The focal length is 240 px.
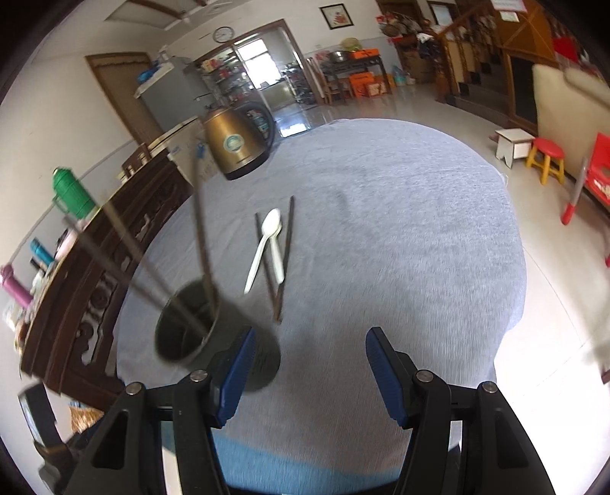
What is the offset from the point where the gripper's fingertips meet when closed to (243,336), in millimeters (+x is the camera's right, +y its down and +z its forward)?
(-33, -4, -23)

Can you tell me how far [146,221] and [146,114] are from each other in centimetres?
260.1

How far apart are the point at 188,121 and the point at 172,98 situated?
75.2cm

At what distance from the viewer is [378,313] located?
217 mm

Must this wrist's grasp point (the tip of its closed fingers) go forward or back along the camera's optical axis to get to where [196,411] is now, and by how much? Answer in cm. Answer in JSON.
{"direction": "back", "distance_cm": 7.1}

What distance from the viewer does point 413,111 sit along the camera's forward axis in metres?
2.09

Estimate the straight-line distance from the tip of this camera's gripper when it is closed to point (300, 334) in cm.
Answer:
11.1

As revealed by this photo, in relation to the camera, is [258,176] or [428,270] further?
[258,176]

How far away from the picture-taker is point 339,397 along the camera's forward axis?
0.18m

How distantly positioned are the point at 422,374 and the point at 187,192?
1105 mm

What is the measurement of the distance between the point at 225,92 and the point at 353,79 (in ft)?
7.75

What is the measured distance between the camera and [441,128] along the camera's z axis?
1.64m

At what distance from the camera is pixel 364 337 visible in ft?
0.68

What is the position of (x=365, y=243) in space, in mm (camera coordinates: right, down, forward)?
(68, -30, 279)

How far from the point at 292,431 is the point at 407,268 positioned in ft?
0.65

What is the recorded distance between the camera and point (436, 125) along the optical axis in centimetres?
170.3

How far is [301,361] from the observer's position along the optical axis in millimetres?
215

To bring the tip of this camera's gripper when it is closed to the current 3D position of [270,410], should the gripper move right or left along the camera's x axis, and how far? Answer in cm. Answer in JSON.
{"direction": "left", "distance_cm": 3.7}

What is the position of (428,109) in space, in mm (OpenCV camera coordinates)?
(1403, -1864, 2018)

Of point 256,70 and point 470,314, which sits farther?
point 256,70

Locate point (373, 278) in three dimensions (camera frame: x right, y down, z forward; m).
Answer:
(0.068, 0.011, 0.244)

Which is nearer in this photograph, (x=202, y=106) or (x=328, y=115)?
(x=202, y=106)

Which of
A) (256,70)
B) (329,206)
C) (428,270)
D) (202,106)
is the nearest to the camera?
(428,270)

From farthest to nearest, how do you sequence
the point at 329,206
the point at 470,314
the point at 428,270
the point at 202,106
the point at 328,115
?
1. the point at 328,115
2. the point at 202,106
3. the point at 329,206
4. the point at 428,270
5. the point at 470,314

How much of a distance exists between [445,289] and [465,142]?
1.92 metres

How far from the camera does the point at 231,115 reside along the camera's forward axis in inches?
20.28

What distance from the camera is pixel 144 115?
6.109 ft
